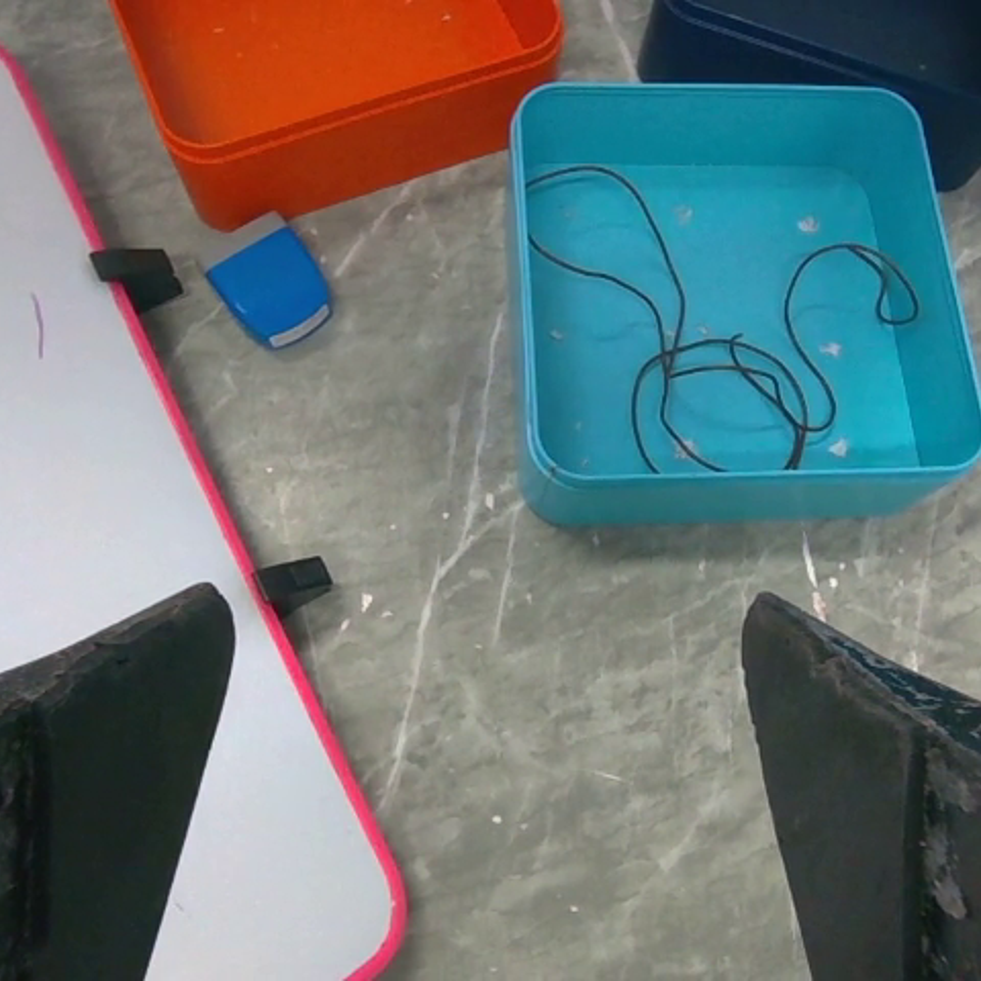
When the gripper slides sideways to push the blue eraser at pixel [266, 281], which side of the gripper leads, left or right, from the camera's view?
Left.
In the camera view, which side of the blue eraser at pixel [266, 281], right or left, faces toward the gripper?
Right.
